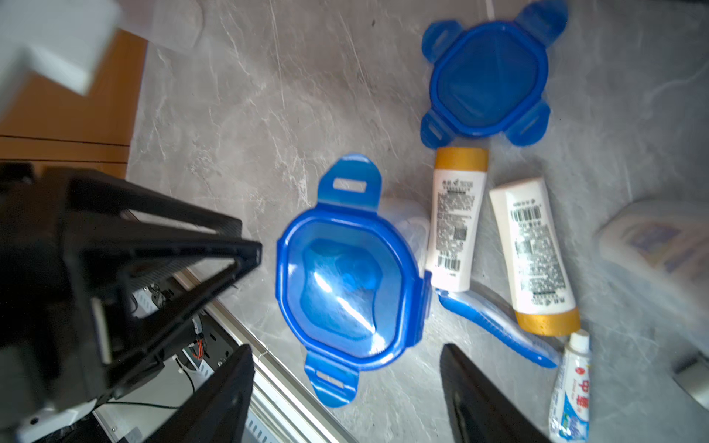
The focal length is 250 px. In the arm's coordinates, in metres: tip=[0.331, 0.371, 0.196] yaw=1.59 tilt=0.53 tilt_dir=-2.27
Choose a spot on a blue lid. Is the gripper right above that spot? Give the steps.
Blue lid: at (350, 288)
Going straight down, the gripper lands at: (374, 316)
Error right in the picture ~ -0.012 m
Error up in the picture ~ 0.012 m
Picture right, in the arm's axes = (cos(yaw), sin(yaw)) = (cos(1.59), sin(1.59)) = (-0.019, 1.000)
Picture up, in the arm's axes = (-sin(yaw), cos(yaw)) = (-1.000, -0.019)
Move = error right * picture right + error up * picture up = -0.012 * (-0.019, 1.000) + 0.012 * (-1.000, -0.019) = (-0.012, -0.012) m
Goal = tip + move = (0.331, 0.371) + (-0.012, -0.012) = (0.319, 0.359) m
Length of the move = sqrt((-0.012)**2 + (-0.012)**2) = 0.017 m
Lined up (within 0.02 m)? 0.017 < 0.02, so yes
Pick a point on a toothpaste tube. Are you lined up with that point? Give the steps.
Toothpaste tube: at (572, 388)
Going straight down, the gripper lands at: (374, 316)
Error right in the picture ~ 0.130 m
Error up in the picture ~ -0.094 m
Picture right, in the arm's axes = (cos(yaw), sin(yaw)) = (cos(1.59), sin(1.59)) = (-0.019, 1.000)
Picture up, in the arm's axes = (-sin(yaw), cos(yaw)) = (-1.000, -0.019)
Move = error right * picture right + error up * picture up = 0.130 * (-0.019, 1.000) + (-0.094) * (-1.000, -0.019) = (0.092, 0.132) m
Goal = tip + move = (0.331, 0.371) + (0.092, 0.132) = (0.423, 0.503) m
Length of the move = sqrt(0.092**2 + 0.132**2) = 0.161 m
Lined up (within 0.02 m)? 0.161 >= 0.02, so no
